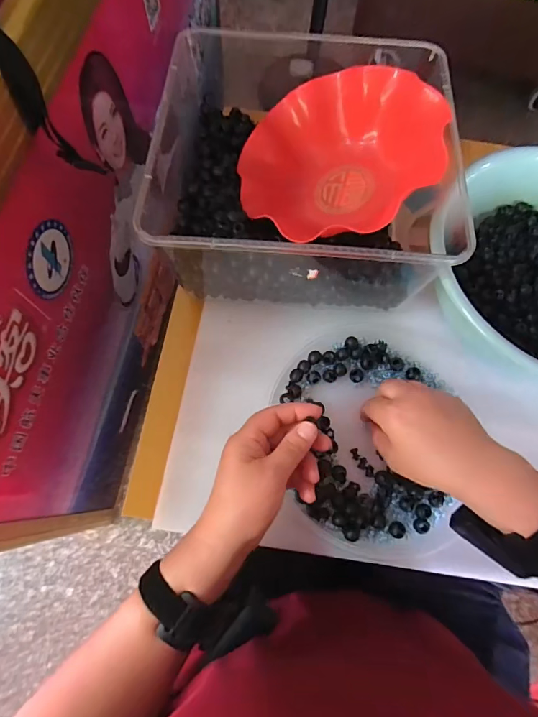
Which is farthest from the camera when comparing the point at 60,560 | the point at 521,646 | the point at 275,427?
the point at 60,560

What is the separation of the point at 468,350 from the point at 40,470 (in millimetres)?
563

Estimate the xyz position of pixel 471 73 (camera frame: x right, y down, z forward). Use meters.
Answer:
(0.798, -1.124, 1.583)

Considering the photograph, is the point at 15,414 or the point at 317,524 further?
the point at 15,414

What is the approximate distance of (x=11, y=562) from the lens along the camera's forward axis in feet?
2.78

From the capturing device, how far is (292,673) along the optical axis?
0.812ft

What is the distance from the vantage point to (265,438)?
347mm

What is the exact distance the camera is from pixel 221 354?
1.557 feet

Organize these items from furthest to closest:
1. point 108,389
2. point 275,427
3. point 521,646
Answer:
point 108,389, point 521,646, point 275,427

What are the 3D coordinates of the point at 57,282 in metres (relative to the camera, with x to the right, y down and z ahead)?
(-0.257, -0.092, 0.488)

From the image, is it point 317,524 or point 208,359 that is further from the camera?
point 208,359

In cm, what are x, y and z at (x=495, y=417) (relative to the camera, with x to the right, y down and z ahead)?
(27.3, 7.2, 48.4)

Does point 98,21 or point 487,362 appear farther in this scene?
point 98,21

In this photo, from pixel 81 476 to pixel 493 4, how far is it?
6.283 feet

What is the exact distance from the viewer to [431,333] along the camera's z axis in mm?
489

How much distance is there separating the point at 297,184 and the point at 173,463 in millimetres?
375

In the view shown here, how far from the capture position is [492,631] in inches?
16.69

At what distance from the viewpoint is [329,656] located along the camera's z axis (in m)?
0.27

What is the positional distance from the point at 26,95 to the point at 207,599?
0.45 metres

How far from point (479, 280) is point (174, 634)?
19.15 inches

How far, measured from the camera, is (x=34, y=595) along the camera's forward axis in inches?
32.75

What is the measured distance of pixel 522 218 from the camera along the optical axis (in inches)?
20.68

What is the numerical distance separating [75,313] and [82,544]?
579 mm
